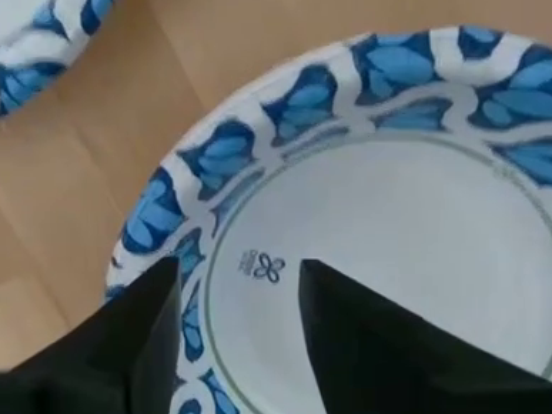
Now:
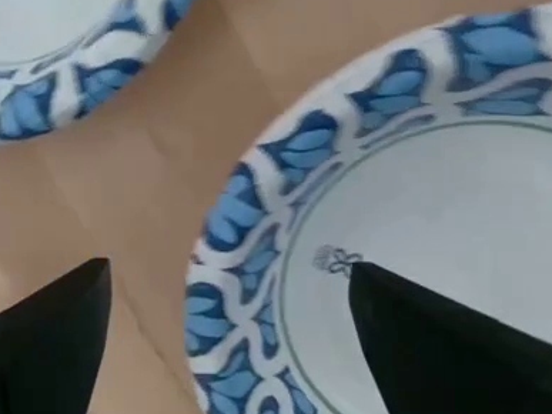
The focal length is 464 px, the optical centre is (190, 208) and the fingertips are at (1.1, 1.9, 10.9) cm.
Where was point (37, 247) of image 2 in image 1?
out of view
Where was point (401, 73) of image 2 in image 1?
[309, 87]
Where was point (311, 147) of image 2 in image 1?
[228, 155]
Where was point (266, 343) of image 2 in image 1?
[189, 346]
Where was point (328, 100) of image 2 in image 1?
[242, 110]
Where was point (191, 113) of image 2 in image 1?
[120, 117]
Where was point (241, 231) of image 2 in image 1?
[159, 235]
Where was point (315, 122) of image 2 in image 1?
[231, 130]
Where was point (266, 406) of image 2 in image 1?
[187, 408]
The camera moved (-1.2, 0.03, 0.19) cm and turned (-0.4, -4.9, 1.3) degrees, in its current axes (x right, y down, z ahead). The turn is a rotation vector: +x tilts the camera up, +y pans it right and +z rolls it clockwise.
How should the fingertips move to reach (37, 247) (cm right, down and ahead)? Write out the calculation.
Match in image 1: out of view, so can't triangulate
Depth: about 19.9 cm
Right of the camera = (x - centre x) * depth / focal length = (37 - 190) * 19.9 / 464 = -6.6 cm
Down from the camera = (y - centre y) * depth / focal length = (247 - 208) * 19.9 / 464 = 1.7 cm
From the fingertips = (right, down, depth) - fingertips = (-6.6, 1.7, 19.9) - (1.1, 1.9, 10.9) = (-7.7, -0.2, 9.0) cm
Would closing now pinch that exact spot? no
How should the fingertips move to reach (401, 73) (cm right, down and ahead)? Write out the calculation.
Match in image 1: (309, 87)
Lens distortion: small
With the camera's turn undone = (309, 87) rotated by (0.4, 4.9, -1.3) degrees = (350, 77)
Parallax in x = 350 - 401 = -51 px
Pixels from centre = 350 - 190 = 160 px
Depth = (focal length * move right - pixels from centre * move ahead) / parallax = (464 * (-1.2) - 160 * 0.19) / (-51) = (-556.8 - 30.4) / (-51) = -587.2 / (-51) = 11.5 cm
Right of the camera = (x - centre x) * depth / focal length = (401 - 190) * 11.5 / 464 = 5.2 cm
Down from the camera = (y - centre y) * depth / focal length = (73 - 208) * 11.5 / 464 = -3.3 cm
From the fingertips = (right, down, depth) - fingertips = (5.2, -3.3, 11.5) - (1.1, 1.9, 10.9) = (4.1, -5.2, 0.6) cm
Would closing now pinch that exact spot? no
